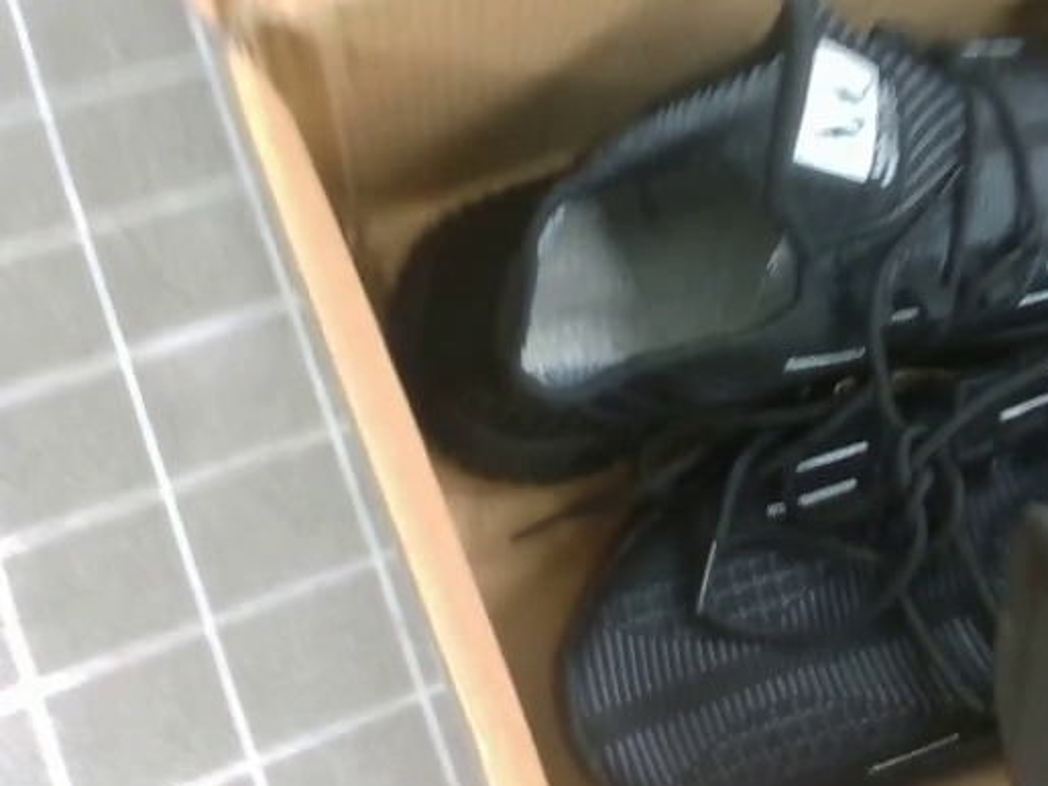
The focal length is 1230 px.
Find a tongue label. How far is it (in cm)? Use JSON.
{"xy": [843, 96], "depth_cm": 29.1}
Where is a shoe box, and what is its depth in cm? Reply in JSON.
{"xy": [444, 11], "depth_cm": 27.7}
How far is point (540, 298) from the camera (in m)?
0.279
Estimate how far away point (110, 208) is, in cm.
37.5
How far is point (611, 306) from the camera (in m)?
0.296
